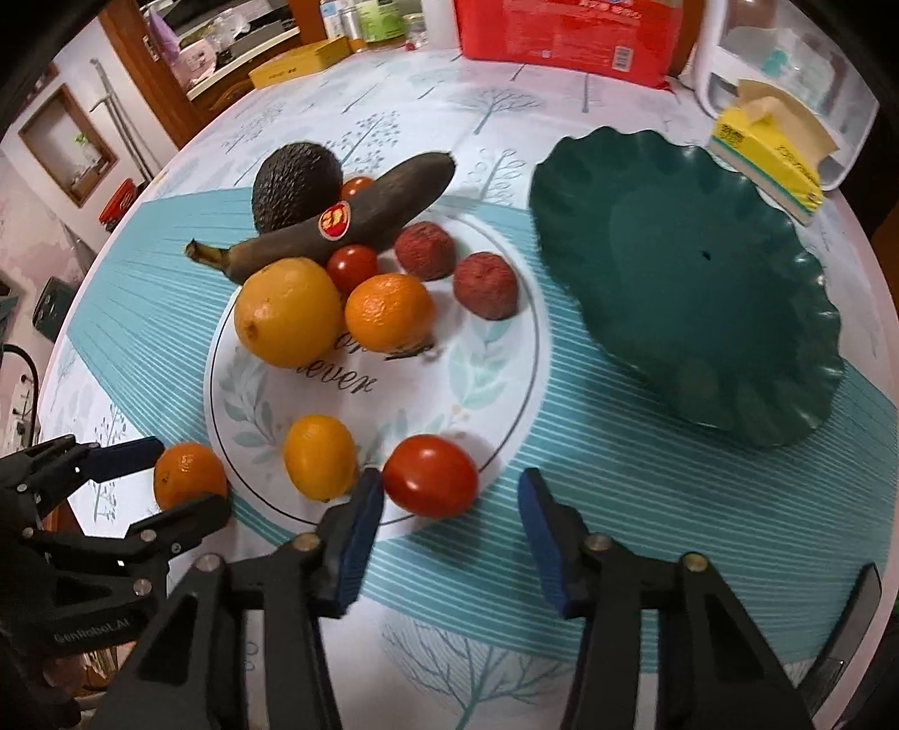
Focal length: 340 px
- Should a gripper that must stay clear of the tangerine @ (189, 474) avoid moving left from the red tomato @ (430, 474), as seen by the camera?
= yes
- Starting at the middle of the photo, does the path to the empty dark green scalloped plate @ (691, 292) head away from or towards the right border?
= towards
